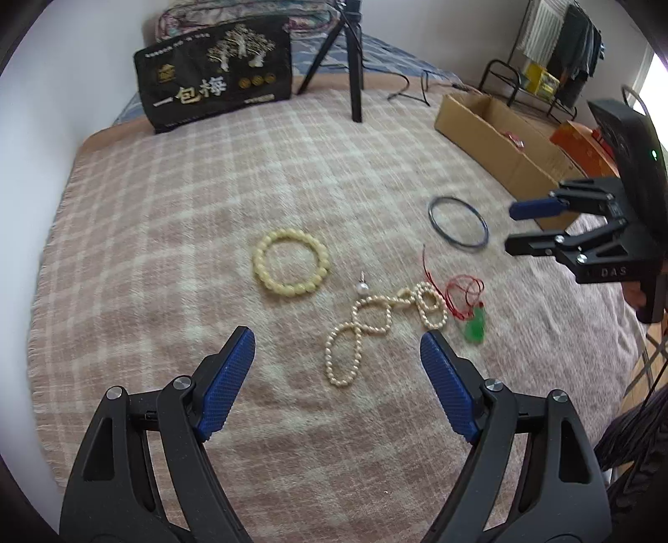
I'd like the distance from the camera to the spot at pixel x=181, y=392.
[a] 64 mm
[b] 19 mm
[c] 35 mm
a
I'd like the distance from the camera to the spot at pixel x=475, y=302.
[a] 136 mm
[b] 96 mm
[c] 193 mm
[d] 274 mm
c
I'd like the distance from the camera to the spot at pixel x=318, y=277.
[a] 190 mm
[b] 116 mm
a
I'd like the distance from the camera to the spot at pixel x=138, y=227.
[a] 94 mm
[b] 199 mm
b
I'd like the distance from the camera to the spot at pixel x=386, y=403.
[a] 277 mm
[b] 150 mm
b
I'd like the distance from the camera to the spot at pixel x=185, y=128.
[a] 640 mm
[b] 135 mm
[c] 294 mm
c
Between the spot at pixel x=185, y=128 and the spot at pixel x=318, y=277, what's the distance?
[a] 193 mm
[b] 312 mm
b
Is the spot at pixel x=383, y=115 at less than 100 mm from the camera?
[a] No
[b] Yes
a
